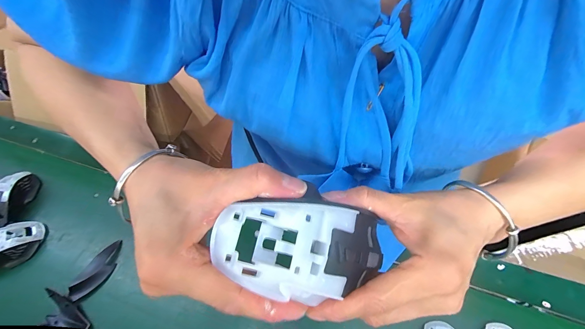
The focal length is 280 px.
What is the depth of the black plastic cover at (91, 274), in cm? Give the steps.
Endpoints: (122, 241), (69, 298)
Real span ≈ 12.1 cm
Apparent span = √((122 - 69)² + (298 - 241)²) = 78 px
Distance from the camera = focal length · real span / apparent span = 280 · 12.1 / 78 = 43.4 cm
